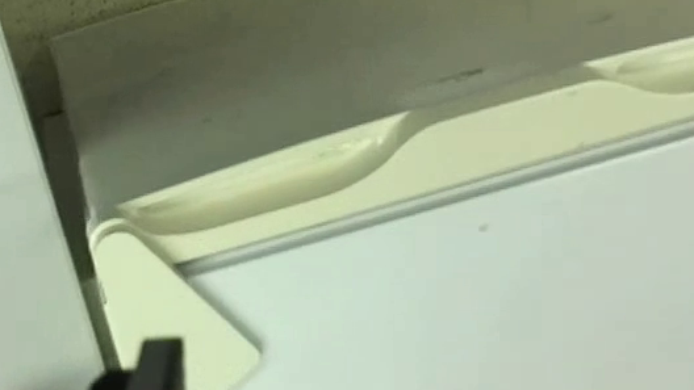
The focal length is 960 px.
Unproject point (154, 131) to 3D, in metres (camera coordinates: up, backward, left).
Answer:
(0.039, -0.602, 0.121)

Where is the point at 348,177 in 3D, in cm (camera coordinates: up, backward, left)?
(0.8, -50.1, 0.0)

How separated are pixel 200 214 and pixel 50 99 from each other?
772 millimetres

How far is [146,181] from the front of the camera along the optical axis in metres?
0.505

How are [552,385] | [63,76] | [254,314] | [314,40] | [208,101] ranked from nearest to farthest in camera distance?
[254,314] < [552,385] < [208,101] < [314,40] < [63,76]

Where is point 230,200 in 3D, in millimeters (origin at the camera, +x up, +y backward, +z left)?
(-3, -500, 61)

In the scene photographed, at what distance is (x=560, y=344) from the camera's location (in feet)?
1.820

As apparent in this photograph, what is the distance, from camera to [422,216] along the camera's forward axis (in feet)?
1.675

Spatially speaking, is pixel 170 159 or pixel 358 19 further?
pixel 358 19

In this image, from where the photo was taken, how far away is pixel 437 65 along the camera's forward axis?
0.607m

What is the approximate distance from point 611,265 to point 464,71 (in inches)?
5.52

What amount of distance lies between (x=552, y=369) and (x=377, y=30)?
308mm

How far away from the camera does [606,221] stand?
1.772ft

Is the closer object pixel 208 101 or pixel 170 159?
pixel 170 159

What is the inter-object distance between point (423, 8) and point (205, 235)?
38.6 cm

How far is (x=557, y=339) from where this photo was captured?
0.553 meters

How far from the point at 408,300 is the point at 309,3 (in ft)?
1.621

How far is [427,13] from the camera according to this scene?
2.545 feet

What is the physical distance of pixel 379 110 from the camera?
0.532 meters

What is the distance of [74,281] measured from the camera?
0.614 m

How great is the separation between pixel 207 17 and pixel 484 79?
0.522m

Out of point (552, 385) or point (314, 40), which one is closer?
point (552, 385)

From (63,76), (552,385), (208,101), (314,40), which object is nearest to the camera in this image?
(552,385)
